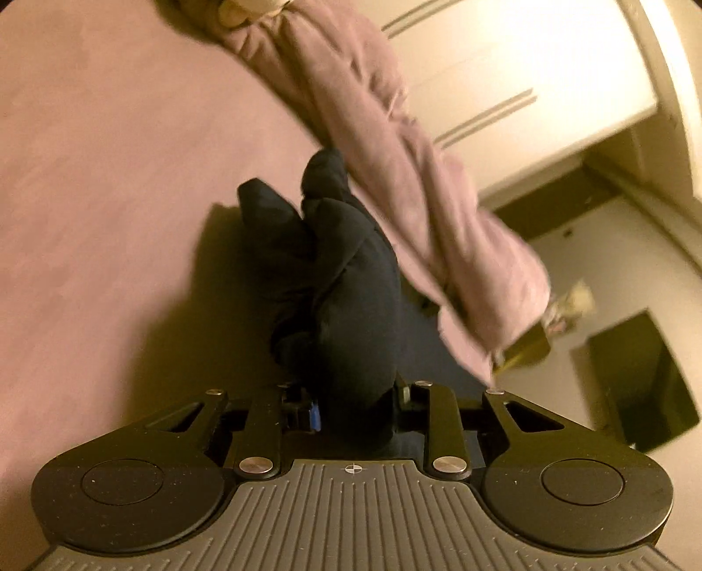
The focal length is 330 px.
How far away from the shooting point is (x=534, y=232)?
119.93 inches

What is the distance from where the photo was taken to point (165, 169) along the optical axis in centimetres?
25.6

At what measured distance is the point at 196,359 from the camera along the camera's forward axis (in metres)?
0.211

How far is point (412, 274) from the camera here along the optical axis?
2.180ft

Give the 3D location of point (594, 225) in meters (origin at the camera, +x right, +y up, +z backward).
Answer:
(2.394, 0.656, -2.503)

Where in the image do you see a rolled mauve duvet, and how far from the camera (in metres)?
(395, 153), 0.611 metres

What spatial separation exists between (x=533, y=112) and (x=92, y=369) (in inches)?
94.87

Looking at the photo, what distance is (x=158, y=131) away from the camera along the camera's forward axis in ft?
0.861

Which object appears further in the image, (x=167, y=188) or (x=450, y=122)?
(x=450, y=122)

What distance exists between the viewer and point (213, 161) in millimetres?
319

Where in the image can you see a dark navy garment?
[346, 281]

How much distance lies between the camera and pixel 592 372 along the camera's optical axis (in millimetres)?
1745

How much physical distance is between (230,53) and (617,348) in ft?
8.153

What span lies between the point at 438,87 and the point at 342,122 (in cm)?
164.4

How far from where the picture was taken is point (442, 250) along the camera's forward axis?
73.6 cm

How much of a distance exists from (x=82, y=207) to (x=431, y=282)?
689 mm

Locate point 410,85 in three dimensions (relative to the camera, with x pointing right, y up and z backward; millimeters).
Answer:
(381, 1310, -1760)

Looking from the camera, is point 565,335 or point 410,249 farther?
point 565,335

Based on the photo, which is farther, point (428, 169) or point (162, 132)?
point (428, 169)

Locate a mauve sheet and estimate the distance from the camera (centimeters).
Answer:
(109, 185), 19.8 centimeters
